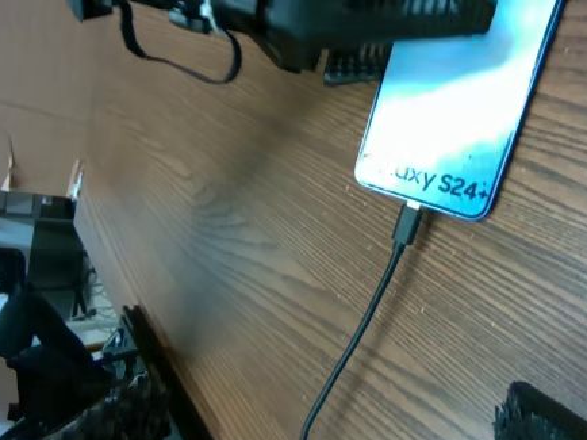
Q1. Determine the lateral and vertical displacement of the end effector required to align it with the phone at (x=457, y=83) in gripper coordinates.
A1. 6.2 cm right, 5.1 cm up

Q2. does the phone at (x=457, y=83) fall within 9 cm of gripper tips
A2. no

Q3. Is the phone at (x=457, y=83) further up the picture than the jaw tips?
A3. yes

